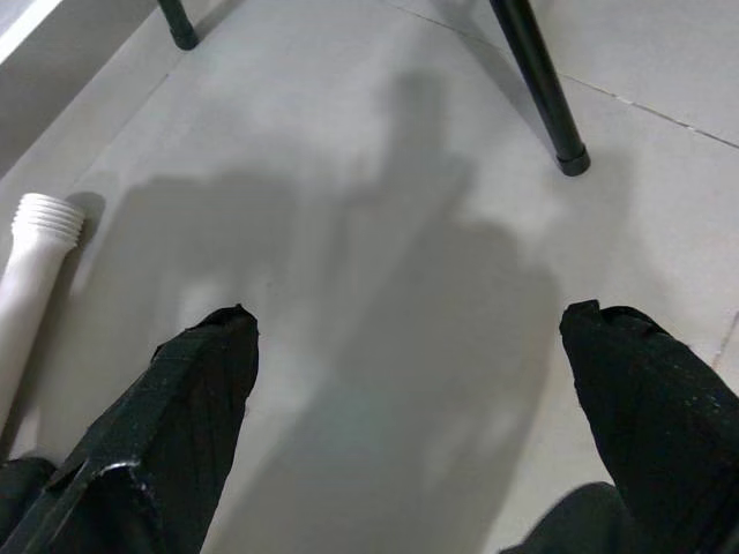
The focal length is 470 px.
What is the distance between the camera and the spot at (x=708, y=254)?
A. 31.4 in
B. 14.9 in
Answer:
B
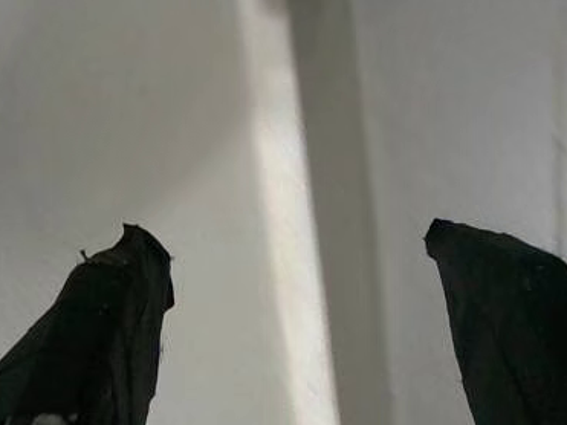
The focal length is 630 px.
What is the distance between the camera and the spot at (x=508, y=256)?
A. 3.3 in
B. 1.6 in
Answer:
A
